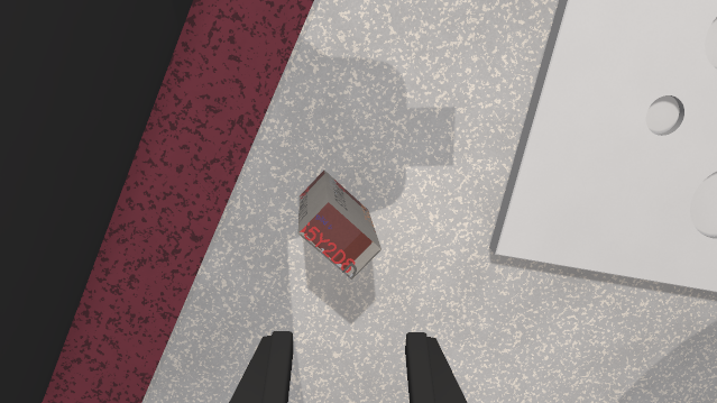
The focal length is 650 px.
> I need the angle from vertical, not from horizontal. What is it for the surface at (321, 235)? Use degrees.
90 deg
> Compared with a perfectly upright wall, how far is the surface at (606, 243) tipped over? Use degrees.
90 deg
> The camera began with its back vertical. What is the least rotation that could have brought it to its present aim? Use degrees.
74 deg
